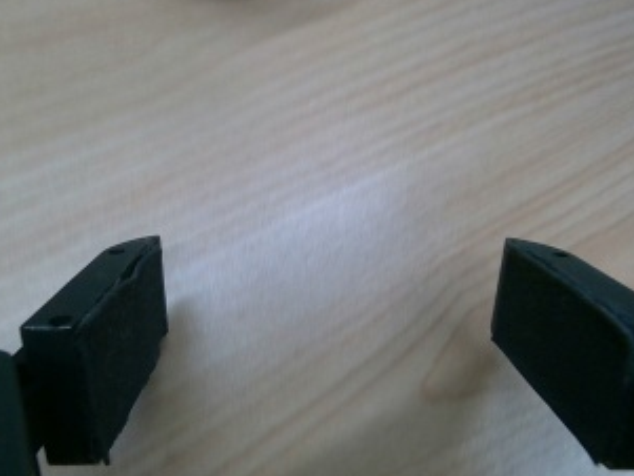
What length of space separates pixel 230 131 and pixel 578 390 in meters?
0.103

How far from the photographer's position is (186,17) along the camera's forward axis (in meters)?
0.153

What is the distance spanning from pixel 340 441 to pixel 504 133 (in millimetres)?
100

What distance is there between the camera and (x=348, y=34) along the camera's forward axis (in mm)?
156

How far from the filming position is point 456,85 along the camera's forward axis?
0.149 m

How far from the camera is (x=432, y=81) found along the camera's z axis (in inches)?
5.85

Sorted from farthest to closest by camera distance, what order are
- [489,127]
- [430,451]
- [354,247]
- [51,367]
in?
[489,127]
[354,247]
[430,451]
[51,367]

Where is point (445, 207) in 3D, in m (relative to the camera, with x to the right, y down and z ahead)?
(0.034, -0.008, 0.126)

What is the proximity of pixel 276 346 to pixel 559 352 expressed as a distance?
56mm

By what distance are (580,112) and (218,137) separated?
0.112 metres

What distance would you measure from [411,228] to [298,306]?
3.7 cm

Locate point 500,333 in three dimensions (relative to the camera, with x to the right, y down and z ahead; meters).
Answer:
(0.042, 0.022, 0.107)

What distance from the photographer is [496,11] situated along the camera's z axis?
168 mm

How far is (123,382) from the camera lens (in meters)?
0.071

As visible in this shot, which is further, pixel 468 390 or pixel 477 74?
pixel 477 74

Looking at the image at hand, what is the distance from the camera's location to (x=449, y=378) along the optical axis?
105 millimetres

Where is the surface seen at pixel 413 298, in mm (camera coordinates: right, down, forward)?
(23, 15, 113)

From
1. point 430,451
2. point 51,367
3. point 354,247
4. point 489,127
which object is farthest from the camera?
point 489,127

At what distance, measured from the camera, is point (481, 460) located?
98 mm

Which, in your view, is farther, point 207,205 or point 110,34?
point 110,34

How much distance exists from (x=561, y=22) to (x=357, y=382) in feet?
0.491

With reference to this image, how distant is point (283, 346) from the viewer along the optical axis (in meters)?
0.104

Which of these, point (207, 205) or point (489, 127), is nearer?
point (207, 205)
